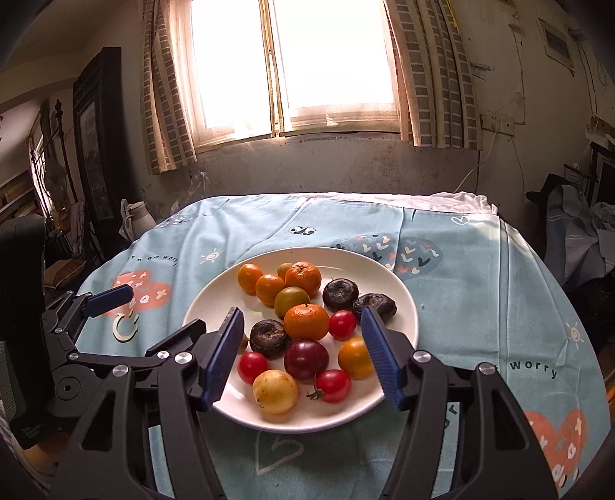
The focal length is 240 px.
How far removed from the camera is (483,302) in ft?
0.72

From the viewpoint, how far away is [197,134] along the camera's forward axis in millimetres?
1070

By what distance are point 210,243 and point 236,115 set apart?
0.85 meters

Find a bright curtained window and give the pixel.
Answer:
(292, 65)

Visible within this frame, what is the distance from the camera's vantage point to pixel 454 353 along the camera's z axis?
183mm

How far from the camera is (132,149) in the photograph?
1.16 m

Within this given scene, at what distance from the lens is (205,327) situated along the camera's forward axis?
14.9 centimetres

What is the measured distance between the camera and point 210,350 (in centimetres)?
8.1

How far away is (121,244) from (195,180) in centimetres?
80.0

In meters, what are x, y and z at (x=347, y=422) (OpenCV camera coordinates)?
(0.035, 0.143, 0.157)

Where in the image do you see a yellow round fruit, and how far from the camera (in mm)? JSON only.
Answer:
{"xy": [275, 391], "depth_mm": 157}

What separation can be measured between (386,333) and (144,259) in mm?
513

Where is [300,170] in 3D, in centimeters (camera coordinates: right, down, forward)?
(-2.1, -36.8, 104.3)

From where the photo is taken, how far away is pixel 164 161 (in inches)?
36.89

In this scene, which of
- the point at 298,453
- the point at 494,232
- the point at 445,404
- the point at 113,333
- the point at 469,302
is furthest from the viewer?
the point at 494,232

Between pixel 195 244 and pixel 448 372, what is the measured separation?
0.46 m

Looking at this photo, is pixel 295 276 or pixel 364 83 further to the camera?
pixel 364 83

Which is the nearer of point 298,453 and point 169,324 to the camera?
point 298,453

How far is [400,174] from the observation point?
37.10 inches
